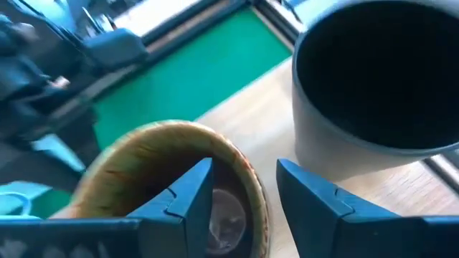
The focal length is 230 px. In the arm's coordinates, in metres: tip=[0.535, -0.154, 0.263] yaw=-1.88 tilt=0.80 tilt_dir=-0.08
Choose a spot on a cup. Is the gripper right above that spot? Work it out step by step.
Cup: pixel (112, 178)
Going straight down, the gripper lands at: (269, 200)
Error right in the picture ≈ -0.077 m
Error up in the picture ≈ -0.001 m
Picture right, in the arm's axes = (cos(yaw), sin(yaw)) = (cos(-1.88), sin(-1.88)) = (-0.304, -0.953)
Picture up, in the arm's axes = (-sin(yaw), cos(yaw)) = (0.953, -0.304)
Move = error right · picture right + error up · picture up = -0.077 · (-0.304, -0.953) + (-0.001) · (0.953, -0.304) = (0.022, 0.074) m
New position = tip + move = (0.535, -0.154) + (0.022, 0.074) = (0.557, -0.080) m
Distance to move = √(0.022² + 0.074²) = 0.077 m
Lined up (within 0.02 m)? 0.077 ≥ 0.02, so no
